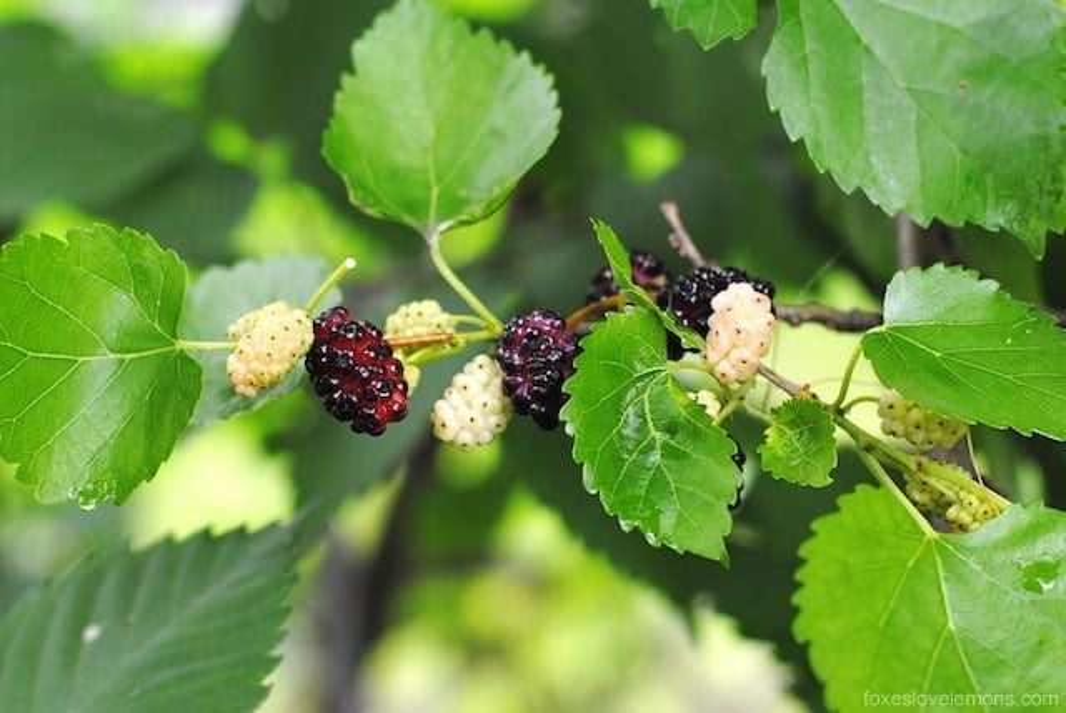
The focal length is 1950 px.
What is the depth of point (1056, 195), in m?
0.33
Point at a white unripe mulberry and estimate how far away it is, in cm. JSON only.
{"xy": [738, 332], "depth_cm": 31.2}
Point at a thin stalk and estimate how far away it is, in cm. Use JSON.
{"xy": [920, 463], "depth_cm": 32.4}
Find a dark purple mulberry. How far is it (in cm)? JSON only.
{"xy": [355, 372], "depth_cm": 32.7}
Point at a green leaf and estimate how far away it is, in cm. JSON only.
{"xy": [650, 438], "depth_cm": 31.4}
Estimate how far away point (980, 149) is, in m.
0.34
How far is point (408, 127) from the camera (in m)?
0.37
